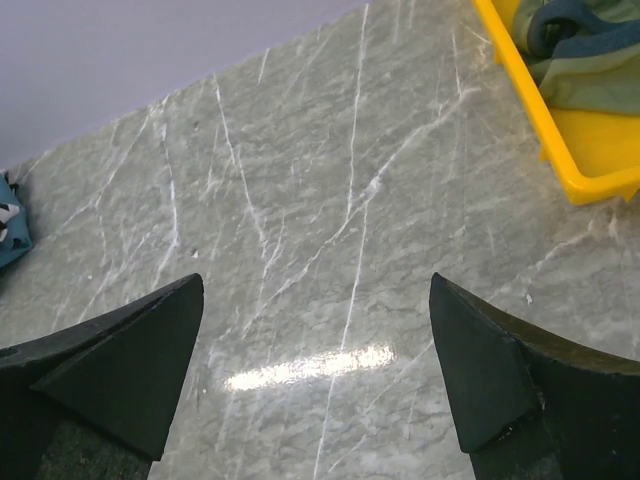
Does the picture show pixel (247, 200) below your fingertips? no
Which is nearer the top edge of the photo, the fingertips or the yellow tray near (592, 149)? the yellow tray near (592, 149)
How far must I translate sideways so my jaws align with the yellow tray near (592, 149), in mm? right 240 mm
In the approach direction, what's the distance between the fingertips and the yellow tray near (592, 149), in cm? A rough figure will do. 20 cm
